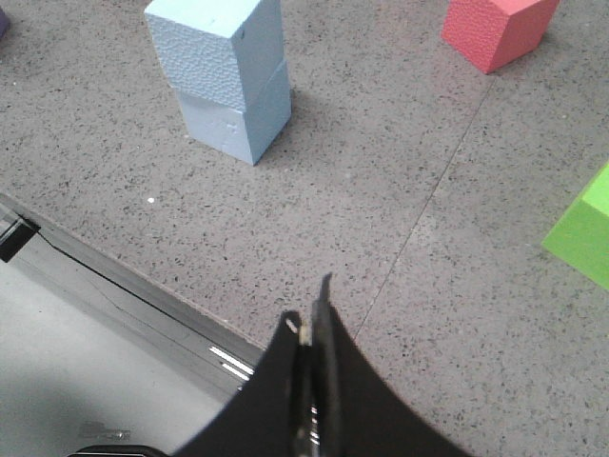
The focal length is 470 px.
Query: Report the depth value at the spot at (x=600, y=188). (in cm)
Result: Around 27.6 cm.
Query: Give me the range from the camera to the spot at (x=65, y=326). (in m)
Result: The spot at (x=65, y=326) sits about 1.160 m away.
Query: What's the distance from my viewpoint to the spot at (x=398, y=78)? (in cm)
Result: That's 40.6 cm.
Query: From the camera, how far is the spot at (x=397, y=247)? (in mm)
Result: 324 mm from the camera.
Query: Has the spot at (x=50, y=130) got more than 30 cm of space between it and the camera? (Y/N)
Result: Y
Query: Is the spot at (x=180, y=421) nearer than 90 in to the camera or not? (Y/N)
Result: Y
